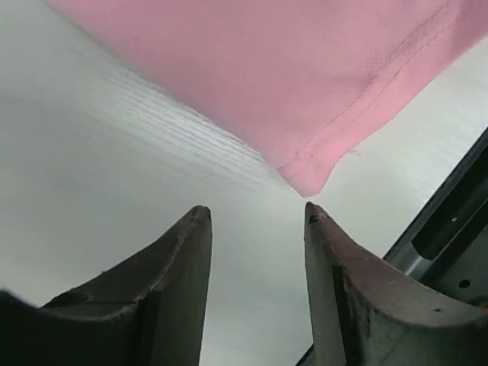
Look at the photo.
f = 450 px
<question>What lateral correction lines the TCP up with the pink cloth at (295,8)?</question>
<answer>1.5 cm to the right</answer>
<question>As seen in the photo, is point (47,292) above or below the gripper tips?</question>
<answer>Below</answer>
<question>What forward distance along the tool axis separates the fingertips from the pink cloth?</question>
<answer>About 7.5 cm</answer>
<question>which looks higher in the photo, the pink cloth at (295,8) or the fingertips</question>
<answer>The pink cloth at (295,8)</answer>
